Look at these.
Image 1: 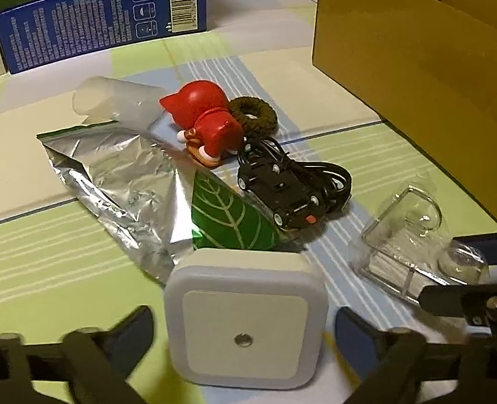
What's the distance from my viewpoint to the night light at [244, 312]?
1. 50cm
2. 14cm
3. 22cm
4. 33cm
2
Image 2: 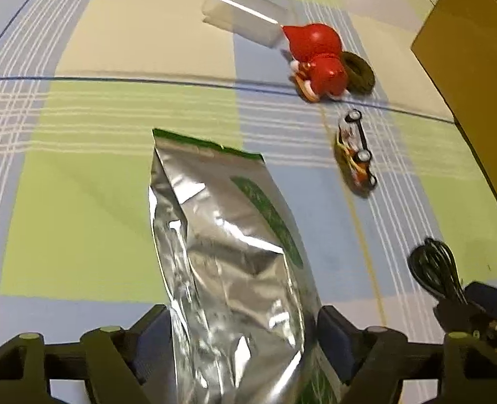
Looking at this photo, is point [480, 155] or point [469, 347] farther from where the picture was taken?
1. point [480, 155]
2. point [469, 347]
1
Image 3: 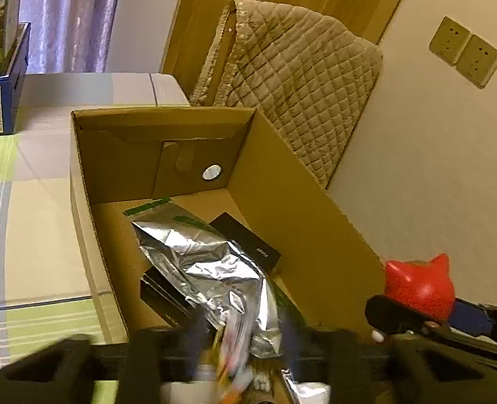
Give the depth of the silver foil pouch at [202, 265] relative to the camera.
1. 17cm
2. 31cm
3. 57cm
2
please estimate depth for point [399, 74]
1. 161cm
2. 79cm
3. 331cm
2
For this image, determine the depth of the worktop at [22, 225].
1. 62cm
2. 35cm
2
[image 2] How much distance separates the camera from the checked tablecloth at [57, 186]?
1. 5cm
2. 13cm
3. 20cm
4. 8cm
3
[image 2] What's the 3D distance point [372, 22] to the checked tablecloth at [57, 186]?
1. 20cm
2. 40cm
2
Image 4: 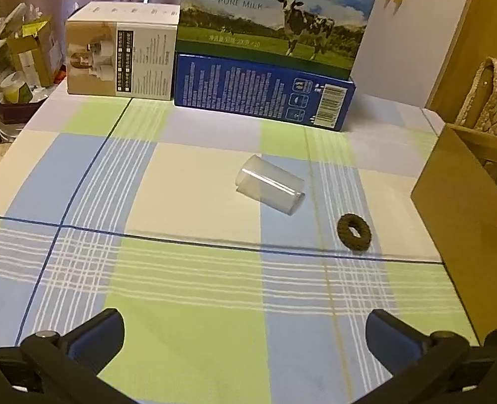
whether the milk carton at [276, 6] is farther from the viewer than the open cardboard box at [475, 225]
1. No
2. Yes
2
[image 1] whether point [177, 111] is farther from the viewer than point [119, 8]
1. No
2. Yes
1
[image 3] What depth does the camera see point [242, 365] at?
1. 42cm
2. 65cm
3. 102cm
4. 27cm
4
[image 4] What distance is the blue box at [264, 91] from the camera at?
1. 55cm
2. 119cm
1
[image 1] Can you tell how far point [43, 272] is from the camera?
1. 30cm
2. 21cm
2
